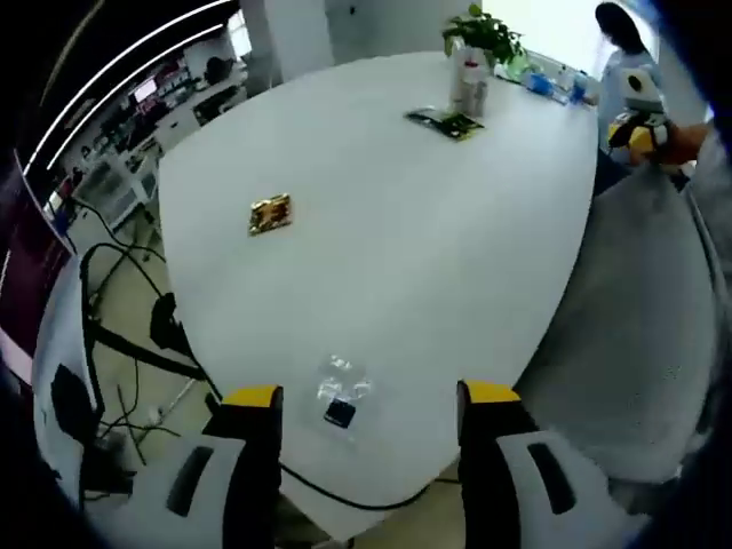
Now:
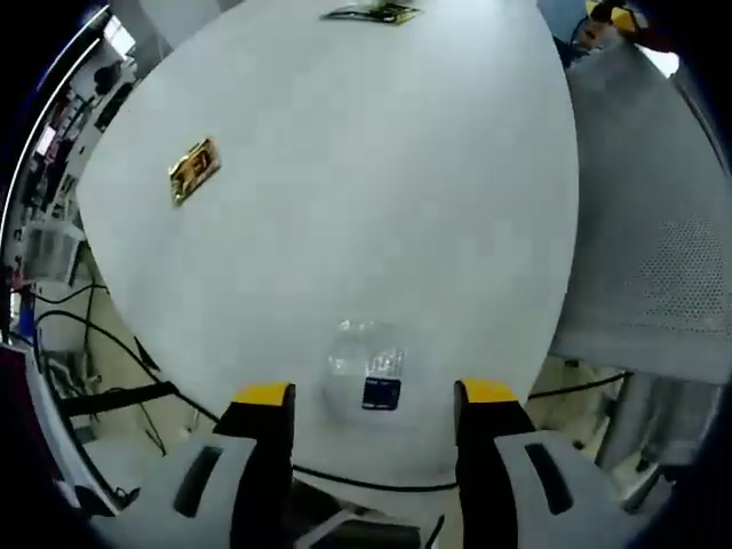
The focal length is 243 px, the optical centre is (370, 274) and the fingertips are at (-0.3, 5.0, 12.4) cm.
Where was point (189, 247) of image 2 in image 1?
[249, 271]
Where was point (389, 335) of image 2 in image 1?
[363, 375]
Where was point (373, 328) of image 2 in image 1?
[353, 368]
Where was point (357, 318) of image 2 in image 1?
[344, 358]
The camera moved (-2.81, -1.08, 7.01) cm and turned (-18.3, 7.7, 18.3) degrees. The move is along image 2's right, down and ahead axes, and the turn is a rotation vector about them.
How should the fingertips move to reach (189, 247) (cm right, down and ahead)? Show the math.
Same point in image 1: (249, 271)
Lens distortion: too large to triangulate
Depth by eye ~ 16.4 cm
Right of the camera ~ -15.4 cm
Down from the camera ~ -2.3 cm
From the fingertips = (right, down, depth) - fingertips = (-15.4, -2.3, 16.4) - (-0.3, 5.0, 12.4) = (-15.1, -7.3, 4.0) cm
Is that point where the fingertips would close? no
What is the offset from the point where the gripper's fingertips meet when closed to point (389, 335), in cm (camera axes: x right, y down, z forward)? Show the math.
Same point in image 1: (363, 375)
Lens distortion: small
Without the rotation = (363, 375) rotated by (18.3, -7.7, -18.3) degrees = (350, 296)
Disparity in x = 350 - 389 = -39 px
Pixels from centre = 350 - 370 = -20 px
Depth = (focal length * move right - pixels from centre * move ahead) / disparity = (243 * (-2.81) - (-20) * 7.01) / (-39) = (-682.83 - (-140.2)) / (-39) = -542.63 / (-39) = 13.9 cm
Right of the camera = (x - centre x) * depth / focal length = (389 - 370) * 13.9 / 243 = 1.1 cm
Down from the camera = (y - centre y) * depth / focal length = (335 - 274) * 13.9 / 243 = 3.5 cm
From the fingertips = (right, down, depth) - fingertips = (1.1, 3.5, 13.9) - (-0.3, 5.0, 12.4) = (1.4, -1.5, 1.5) cm
Is that point where the fingertips would close? maybe
